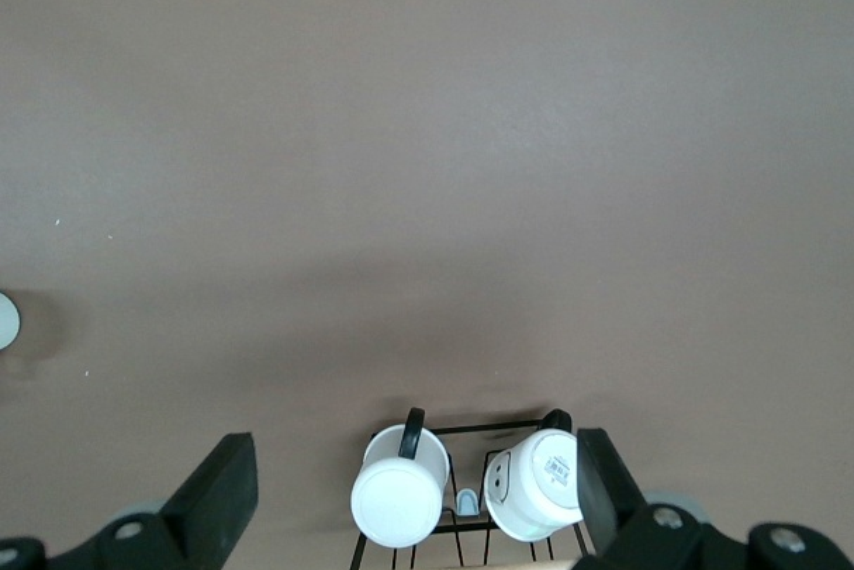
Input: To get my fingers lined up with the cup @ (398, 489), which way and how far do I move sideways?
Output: For the cup @ (398, 489): 4 centimeters to the left.
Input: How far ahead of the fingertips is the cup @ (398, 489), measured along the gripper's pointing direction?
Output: Looks like 33 centimeters.
